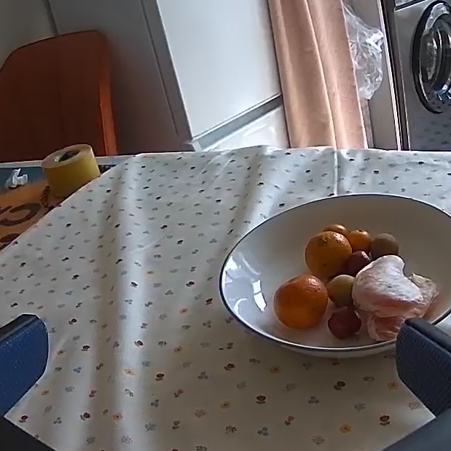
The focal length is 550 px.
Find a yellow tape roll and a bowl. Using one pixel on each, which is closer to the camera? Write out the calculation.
Yellow tape roll: pixel (71, 167), depth ≈ 76.4 cm
Bowl: pixel (436, 249), depth ≈ 43.1 cm
Compare the depths: 43.1 < 76.4
Closer: bowl
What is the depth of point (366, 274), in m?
0.391
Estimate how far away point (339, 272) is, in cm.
45.0
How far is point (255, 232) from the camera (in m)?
0.495
